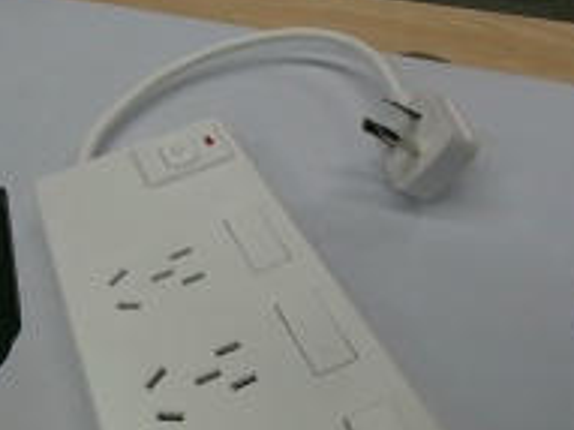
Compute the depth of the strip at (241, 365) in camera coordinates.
196 mm
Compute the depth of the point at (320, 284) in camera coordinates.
216 mm
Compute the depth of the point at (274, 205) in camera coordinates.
242 mm
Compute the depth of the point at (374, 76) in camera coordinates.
340 mm
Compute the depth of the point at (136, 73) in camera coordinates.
359 mm
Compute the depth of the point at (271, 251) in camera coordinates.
226 mm
